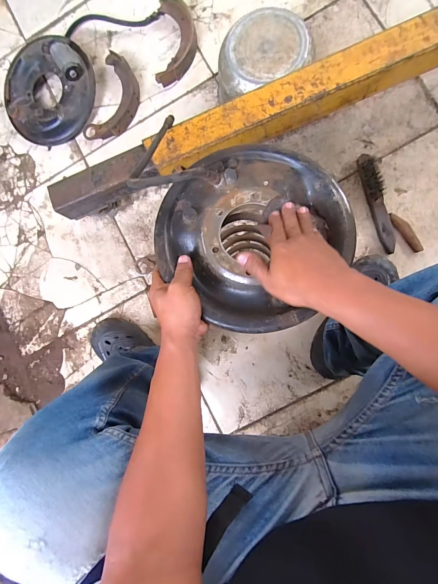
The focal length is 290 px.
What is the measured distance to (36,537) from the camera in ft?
0.83

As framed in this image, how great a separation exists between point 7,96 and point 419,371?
1.08m

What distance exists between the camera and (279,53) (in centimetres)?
60.2

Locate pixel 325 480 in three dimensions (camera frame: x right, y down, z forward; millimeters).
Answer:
(117, 207, 324)

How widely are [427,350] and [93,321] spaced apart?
0.72 meters

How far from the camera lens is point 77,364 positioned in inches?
29.97

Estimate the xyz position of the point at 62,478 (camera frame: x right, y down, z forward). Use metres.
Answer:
(-0.148, 0.175, 0.278)

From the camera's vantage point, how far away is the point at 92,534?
10.76 inches

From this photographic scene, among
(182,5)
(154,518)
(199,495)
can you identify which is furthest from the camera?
(182,5)

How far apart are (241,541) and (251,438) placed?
0.381ft

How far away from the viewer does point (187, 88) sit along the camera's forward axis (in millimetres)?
754

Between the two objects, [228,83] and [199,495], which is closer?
[199,495]

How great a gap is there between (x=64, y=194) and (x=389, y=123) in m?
0.74

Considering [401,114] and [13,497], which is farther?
[401,114]

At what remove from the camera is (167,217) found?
42.3cm

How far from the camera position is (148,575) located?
0.750ft

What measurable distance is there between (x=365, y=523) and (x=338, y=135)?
2.430 feet

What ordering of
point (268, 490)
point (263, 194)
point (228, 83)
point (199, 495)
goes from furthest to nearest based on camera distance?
point (228, 83) > point (263, 194) > point (268, 490) > point (199, 495)

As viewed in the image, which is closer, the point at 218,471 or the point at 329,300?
the point at 329,300

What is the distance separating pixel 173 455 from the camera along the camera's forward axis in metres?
0.29

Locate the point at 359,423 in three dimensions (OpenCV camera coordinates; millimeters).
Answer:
(158, 147, 331)

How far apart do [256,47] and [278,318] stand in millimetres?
585

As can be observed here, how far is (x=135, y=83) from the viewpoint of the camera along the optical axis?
0.76 metres
